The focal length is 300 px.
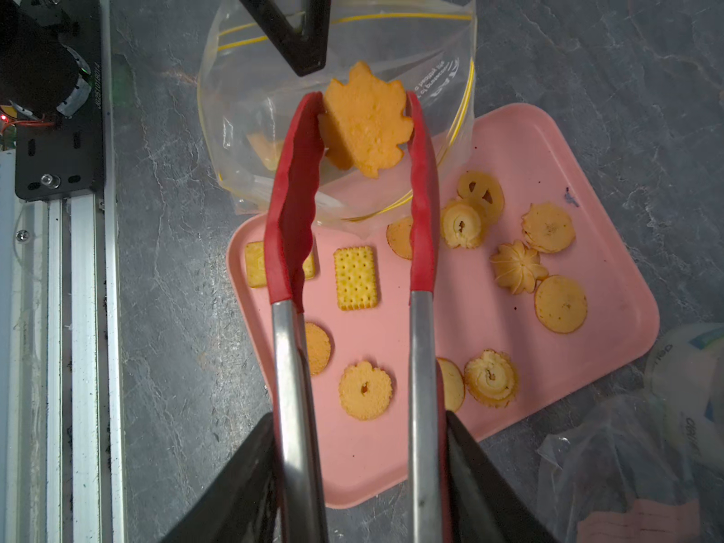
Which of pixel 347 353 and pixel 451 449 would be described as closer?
pixel 451 449

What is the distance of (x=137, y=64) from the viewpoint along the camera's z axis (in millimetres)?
288

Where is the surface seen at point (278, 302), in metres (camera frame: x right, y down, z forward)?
(-0.023, 0.008, 0.086)

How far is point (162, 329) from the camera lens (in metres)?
0.253

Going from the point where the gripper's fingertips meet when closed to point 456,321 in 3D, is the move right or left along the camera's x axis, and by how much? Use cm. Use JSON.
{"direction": "right", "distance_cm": 7.8}

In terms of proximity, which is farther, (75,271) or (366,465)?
(75,271)

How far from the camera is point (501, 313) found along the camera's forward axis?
0.254 meters

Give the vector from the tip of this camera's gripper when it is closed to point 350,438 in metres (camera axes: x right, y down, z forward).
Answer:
(-0.010, 0.073, 0.143)

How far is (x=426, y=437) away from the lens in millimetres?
76

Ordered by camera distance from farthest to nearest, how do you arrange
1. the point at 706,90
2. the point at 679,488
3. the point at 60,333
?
the point at 706,90, the point at 60,333, the point at 679,488

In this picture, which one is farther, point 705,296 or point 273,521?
point 705,296

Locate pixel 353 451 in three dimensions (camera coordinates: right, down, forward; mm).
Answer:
(-7, 129, 239)

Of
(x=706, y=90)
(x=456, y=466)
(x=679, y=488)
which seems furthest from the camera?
(x=706, y=90)

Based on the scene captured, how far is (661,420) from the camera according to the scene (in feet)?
0.786

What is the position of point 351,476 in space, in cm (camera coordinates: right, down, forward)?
(-0.8, 14.5, 23.6)

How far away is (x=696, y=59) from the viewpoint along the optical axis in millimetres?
289

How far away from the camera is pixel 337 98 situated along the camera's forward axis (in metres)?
0.128

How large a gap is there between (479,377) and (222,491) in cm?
21.1

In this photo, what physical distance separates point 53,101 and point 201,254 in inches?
6.85

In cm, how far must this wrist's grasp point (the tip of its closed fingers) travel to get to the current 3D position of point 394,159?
9.7

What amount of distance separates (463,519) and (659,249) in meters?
0.312

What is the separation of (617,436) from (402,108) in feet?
0.783

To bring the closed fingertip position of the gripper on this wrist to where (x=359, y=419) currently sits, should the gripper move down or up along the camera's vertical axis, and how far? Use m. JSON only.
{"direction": "down", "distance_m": 0.057}

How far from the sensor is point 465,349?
0.818 ft

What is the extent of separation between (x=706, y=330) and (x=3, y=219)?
58.3 cm

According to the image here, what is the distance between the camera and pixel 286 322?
8.4cm
